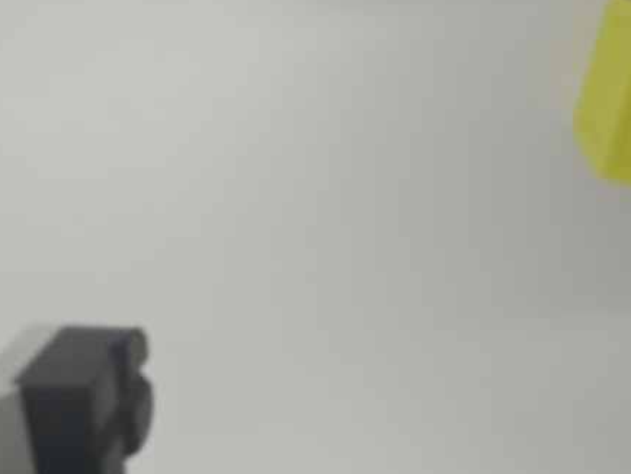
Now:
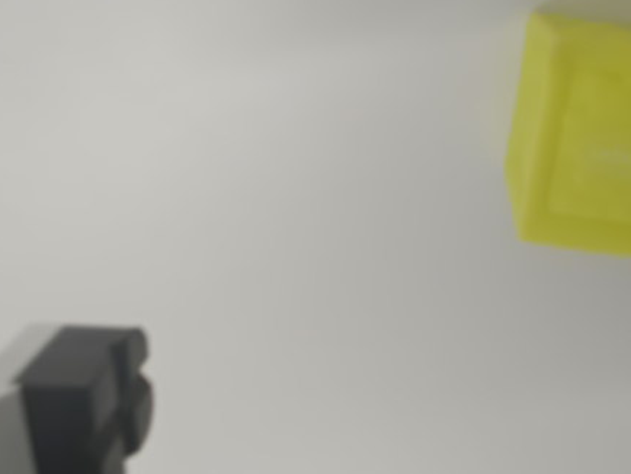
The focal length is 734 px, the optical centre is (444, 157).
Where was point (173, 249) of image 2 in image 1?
[280, 173]
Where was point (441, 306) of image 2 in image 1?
[503, 241]
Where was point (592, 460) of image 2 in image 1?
[616, 385]
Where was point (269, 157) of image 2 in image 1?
[373, 100]
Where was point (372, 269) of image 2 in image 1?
[448, 205]
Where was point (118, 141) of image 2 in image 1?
[245, 76]
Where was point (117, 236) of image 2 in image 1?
[233, 158]
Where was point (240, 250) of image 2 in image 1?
[337, 179]
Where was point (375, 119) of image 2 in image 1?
[467, 75]
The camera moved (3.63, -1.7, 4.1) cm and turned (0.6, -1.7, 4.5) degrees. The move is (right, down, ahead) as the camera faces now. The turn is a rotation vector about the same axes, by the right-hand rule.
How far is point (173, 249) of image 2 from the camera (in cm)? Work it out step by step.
Same point in image 1: (280, 173)
Lens distortion: small
Without the rotation = (280, 173) rotated by (-0.6, 1.7, -4.5) degrees = (305, 192)
Disparity in x = 305 − 173 = 132 px
Pixels from centre = 305 − 444 = -139 px
Depth = (focal length × move right − pixels from centre × move ahead) ÷ disparity = (734 × 3.63 − (-139) × 4.1) ÷ 132 = (2664.42 − (-569.9)) ÷ 132 = 3234.32 ÷ 132 = 24.5 cm
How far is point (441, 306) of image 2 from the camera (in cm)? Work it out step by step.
Same point in image 1: (503, 241)
Lens distortion: small
Without the rotation = (503, 241) rotated by (-0.6, 1.7, -4.5) degrees = (532, 243)
Disparity in x = 532 − 441 = 91 px
Pixels from centre = 532 − 444 = 88 px
Depth = (focal length × move right − pixels from centre × move ahead) ÷ disparity = (734 × 3.63 − 88 × 4.1) ÷ 91 = (2664.42 − 360.8) ÷ 91 = 2303.62 ÷ 91 = 25.3 cm
